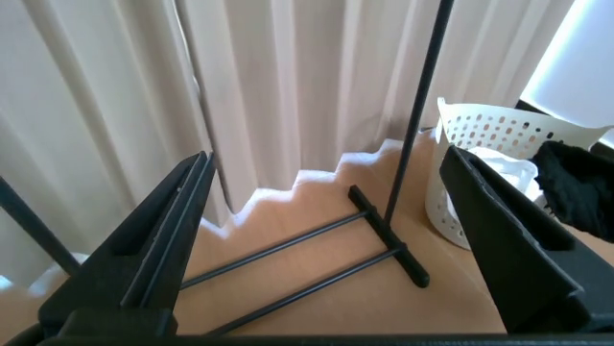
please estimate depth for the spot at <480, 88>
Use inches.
About 51.5 in from the camera.
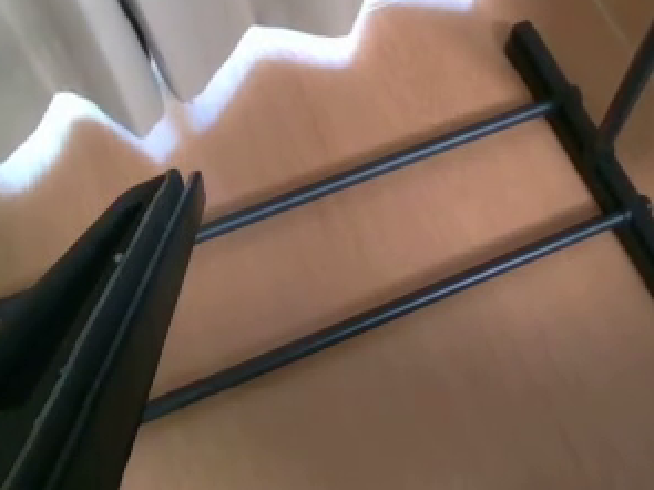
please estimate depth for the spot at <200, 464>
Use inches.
About 29.1 in from the camera.
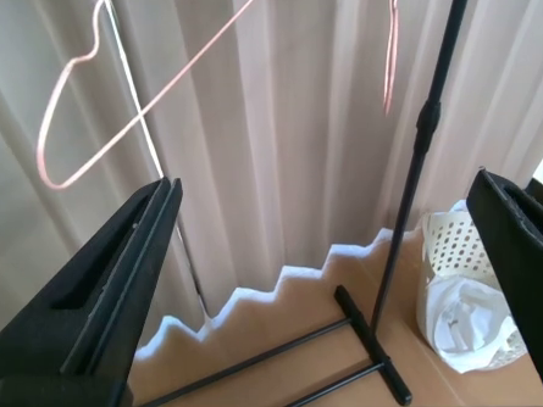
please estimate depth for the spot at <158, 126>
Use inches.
About 30.1 in from the camera.
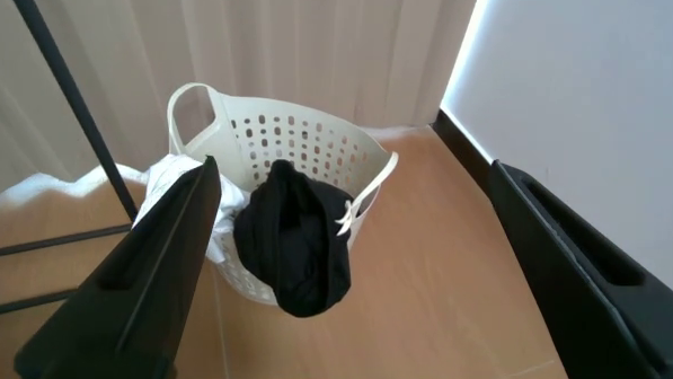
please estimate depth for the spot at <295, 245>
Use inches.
About 22.1 in from the camera.
